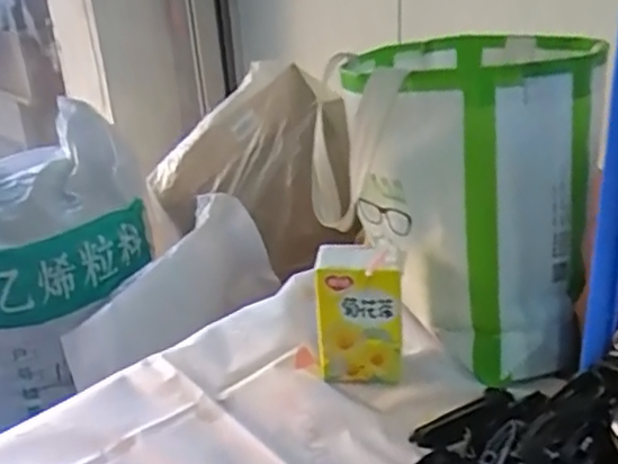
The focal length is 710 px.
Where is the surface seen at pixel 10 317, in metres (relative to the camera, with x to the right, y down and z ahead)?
(-0.400, 0.114, 0.974)

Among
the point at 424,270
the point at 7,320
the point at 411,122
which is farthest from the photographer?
the point at 7,320

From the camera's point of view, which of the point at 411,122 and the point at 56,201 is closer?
the point at 411,122

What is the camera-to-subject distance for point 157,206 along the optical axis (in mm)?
1136

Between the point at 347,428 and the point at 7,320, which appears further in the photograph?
the point at 7,320

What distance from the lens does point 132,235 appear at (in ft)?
3.41

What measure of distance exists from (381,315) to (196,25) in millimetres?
681

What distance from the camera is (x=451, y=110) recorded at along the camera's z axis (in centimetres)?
49.6

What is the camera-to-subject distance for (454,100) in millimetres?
498

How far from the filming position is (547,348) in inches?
21.63

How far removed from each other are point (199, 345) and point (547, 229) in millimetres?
309

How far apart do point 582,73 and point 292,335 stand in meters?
0.32

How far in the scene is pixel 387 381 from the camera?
57.3cm

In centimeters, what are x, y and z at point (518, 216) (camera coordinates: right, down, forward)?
(15.6, -1.1, 52.1)

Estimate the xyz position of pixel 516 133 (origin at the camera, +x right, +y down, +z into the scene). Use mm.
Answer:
(149, -71, 501)

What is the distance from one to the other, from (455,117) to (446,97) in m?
0.02

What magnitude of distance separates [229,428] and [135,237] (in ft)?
1.86

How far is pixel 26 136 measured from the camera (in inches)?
76.68

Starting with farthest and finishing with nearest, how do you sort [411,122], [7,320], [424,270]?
[7,320] → [424,270] → [411,122]

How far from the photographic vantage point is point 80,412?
21.82 inches

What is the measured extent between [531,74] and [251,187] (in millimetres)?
674

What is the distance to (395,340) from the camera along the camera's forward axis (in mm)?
557

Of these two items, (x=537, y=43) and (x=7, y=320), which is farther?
(x=7, y=320)
